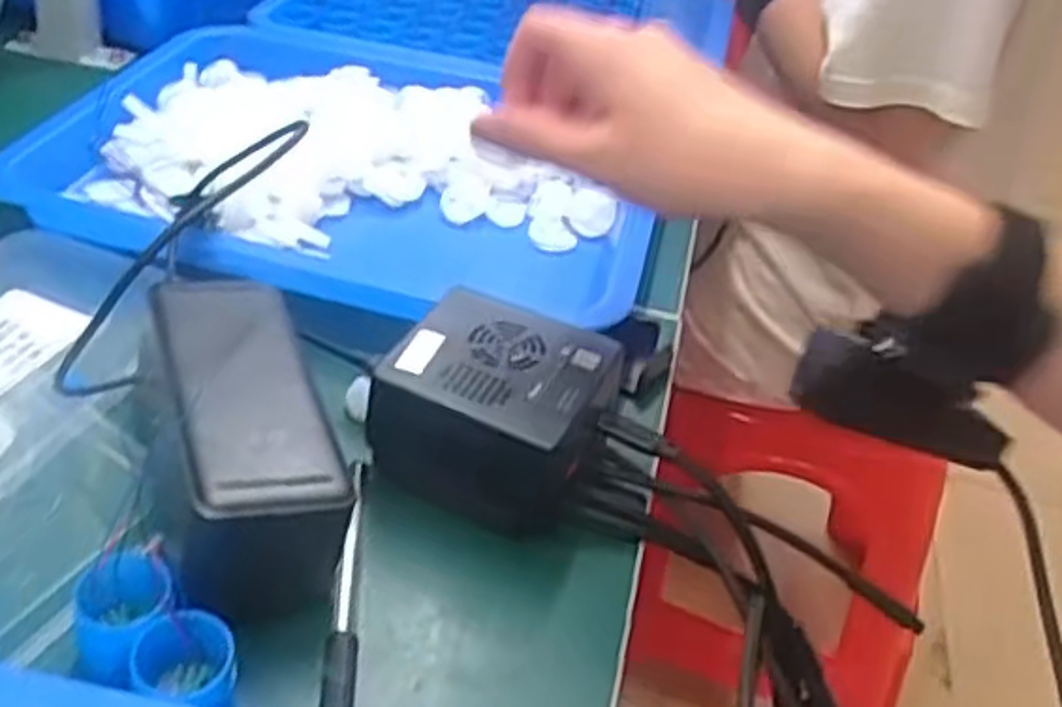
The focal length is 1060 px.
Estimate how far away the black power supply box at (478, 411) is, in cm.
41.5
